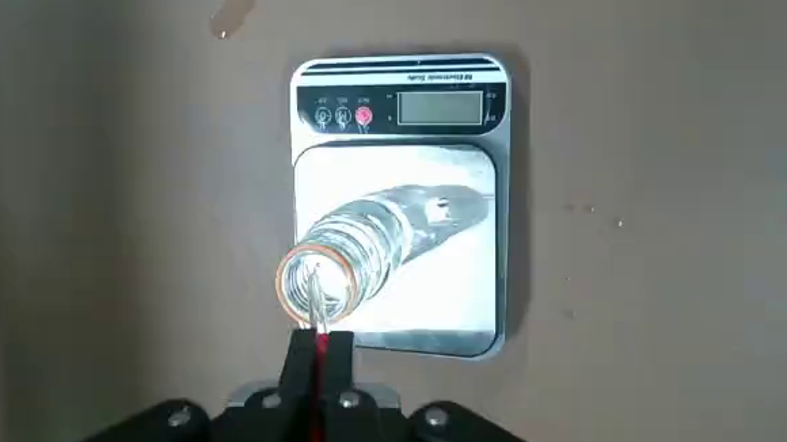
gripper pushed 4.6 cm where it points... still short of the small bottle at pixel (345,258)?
yes
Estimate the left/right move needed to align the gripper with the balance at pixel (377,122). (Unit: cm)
Roughly 2.3 cm right.
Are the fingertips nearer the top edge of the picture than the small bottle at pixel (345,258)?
No.
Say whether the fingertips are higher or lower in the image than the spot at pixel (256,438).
In the image, the fingertips appear higher than the spot at pixel (256,438).
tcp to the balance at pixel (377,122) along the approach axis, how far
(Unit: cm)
The balance at pixel (377,122) is 20.7 cm ahead.
